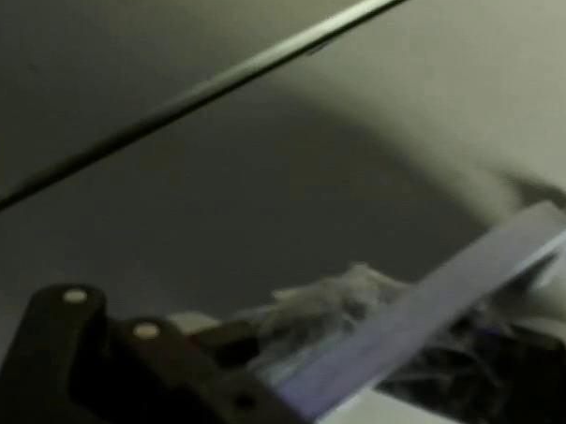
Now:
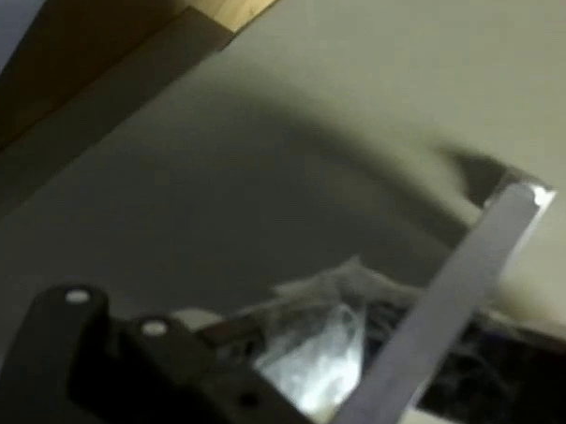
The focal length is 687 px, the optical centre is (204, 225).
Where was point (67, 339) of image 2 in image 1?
on the gripper
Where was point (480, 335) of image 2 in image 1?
on the gripper
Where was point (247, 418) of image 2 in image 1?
on the gripper
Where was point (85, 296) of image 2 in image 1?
on the gripper
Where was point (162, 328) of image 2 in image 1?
on the gripper
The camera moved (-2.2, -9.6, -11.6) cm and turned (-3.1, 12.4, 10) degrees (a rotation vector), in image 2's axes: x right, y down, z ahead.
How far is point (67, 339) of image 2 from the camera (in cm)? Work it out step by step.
In image 1: it moves with the camera, so can't triangulate
Estimated depth ~ 11.3 cm
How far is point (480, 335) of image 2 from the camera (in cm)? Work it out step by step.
In image 1: it moves with the camera, so can't triangulate
Estimated depth ~ 13.9 cm
